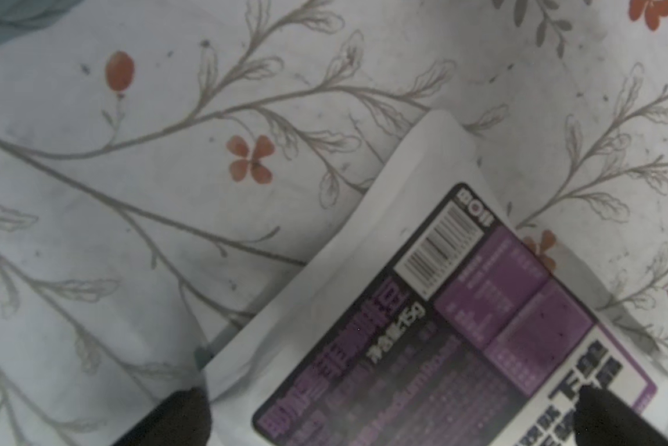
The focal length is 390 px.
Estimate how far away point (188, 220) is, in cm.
9.3
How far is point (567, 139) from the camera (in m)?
0.115
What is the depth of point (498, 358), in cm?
10.2
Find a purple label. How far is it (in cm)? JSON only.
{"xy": [504, 274], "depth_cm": 9.9}
